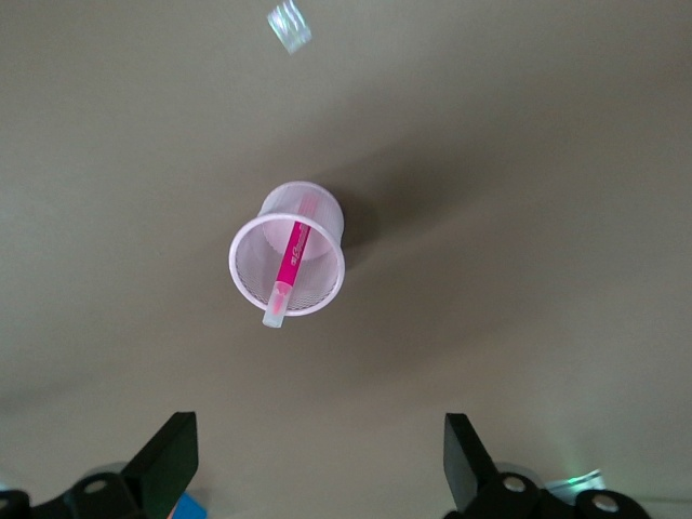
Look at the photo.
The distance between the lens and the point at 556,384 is 494 mm.
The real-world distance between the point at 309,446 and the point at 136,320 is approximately 274 mm.
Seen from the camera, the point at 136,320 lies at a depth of 465 mm.
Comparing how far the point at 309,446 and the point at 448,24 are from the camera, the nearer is the point at 448,24.
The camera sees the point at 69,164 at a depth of 382 mm.
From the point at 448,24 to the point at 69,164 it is 351 mm.
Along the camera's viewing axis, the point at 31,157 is 379 mm out.
